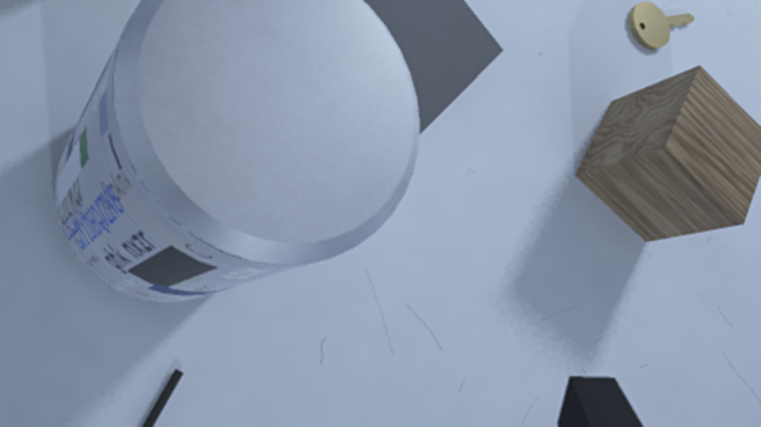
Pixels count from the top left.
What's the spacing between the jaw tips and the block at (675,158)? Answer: About 26 centimetres.
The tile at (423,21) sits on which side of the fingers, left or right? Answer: Right.
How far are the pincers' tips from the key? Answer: About 36 centimetres.
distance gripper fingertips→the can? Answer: About 7 centimetres.
